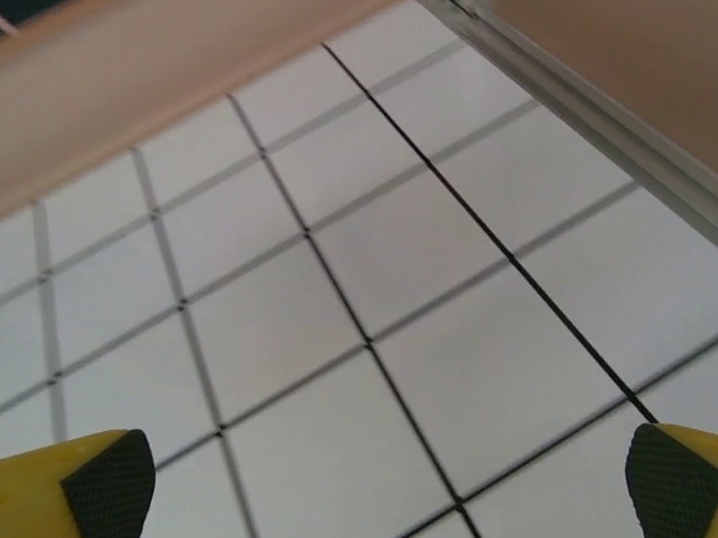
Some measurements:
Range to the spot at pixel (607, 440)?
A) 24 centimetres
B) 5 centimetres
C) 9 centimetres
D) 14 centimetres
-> A)
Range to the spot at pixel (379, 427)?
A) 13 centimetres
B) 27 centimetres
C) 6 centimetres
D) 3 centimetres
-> B)
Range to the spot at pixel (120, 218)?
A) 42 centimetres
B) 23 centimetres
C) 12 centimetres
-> A)
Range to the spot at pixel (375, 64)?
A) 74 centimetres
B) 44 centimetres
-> B)
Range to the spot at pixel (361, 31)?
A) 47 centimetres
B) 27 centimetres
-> A)
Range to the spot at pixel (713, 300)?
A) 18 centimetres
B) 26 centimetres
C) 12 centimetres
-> B)
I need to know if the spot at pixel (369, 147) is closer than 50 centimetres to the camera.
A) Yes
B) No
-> A)
